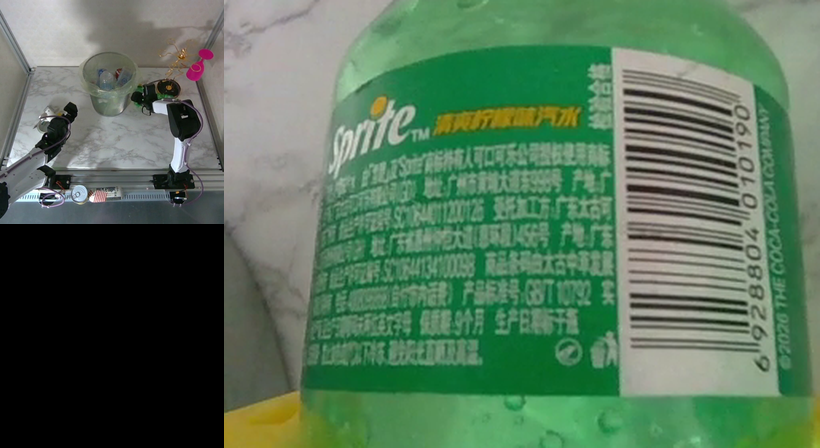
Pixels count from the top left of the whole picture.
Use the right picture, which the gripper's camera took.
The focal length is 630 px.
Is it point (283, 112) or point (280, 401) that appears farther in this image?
point (283, 112)

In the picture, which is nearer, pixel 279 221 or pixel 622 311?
pixel 622 311

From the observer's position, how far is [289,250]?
152mm

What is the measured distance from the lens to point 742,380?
0.210 feet

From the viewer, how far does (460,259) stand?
0.063 meters

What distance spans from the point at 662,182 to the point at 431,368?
0.030 m

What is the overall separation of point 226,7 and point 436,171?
149 millimetres

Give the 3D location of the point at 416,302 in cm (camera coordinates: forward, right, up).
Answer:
(6.4, -1.1, -0.8)

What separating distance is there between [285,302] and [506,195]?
0.103 meters

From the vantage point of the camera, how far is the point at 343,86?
82 millimetres

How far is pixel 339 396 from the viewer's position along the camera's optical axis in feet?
0.225

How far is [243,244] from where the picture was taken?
160mm

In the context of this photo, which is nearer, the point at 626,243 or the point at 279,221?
the point at 626,243

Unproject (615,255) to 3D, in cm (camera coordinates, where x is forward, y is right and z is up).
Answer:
(6.2, 0.9, -0.3)

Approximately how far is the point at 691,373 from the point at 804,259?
0.148 feet

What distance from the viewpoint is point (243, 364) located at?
133 millimetres

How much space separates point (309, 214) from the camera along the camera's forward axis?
0.495ft
